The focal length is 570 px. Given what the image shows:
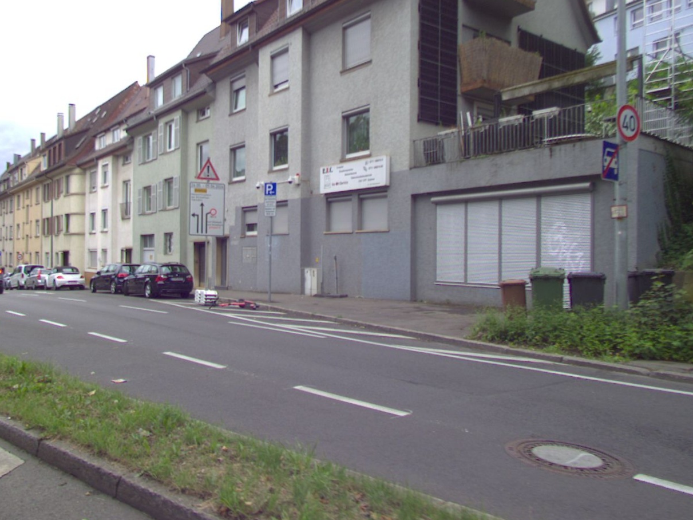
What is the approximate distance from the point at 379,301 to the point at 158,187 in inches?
666

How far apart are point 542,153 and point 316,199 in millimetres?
8516

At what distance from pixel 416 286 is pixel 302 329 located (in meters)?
5.58

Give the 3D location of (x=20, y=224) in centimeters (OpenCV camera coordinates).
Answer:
(-3333, -347, 5450)

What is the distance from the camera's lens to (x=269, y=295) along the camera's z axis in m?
22.0

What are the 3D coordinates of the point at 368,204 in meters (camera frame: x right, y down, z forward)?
(0.68, -1.75, 18.85)

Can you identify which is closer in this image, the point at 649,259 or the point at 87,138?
the point at 649,259

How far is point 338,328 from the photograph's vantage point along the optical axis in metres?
13.1

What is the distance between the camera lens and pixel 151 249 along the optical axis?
32444 millimetres

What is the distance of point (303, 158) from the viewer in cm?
2069

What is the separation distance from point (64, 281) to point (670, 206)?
30594 mm

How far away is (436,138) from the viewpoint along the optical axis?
1813 centimetres

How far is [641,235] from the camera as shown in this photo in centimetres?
1282

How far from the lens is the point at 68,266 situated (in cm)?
4142

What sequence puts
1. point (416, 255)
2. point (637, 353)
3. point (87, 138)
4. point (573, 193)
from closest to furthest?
point (637, 353) < point (573, 193) < point (416, 255) < point (87, 138)

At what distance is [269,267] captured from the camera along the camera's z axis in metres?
22.1

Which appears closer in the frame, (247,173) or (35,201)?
(247,173)

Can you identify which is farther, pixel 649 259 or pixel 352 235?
pixel 352 235

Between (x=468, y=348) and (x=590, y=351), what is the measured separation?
1797mm

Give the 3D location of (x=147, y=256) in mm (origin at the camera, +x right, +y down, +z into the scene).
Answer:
(-11840, -172, 32843)

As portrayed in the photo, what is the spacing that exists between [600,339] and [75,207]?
40473 millimetres

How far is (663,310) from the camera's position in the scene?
8.96 metres

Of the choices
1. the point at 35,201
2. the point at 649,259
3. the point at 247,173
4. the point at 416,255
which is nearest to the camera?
the point at 649,259
